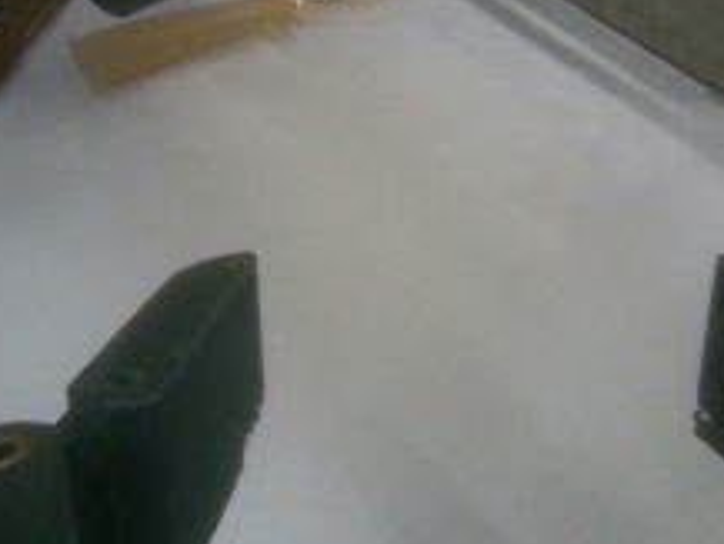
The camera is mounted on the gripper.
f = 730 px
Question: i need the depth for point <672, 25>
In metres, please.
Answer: Maybe 0.227 m.

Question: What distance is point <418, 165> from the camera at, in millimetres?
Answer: 229 mm from the camera.

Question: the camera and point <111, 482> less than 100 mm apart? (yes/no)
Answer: Yes.

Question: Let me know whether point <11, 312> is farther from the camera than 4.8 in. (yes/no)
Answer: Yes.

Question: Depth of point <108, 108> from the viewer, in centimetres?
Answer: I'd say 26.0 cm.

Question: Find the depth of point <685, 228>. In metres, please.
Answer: Somewhere near 0.205 m.

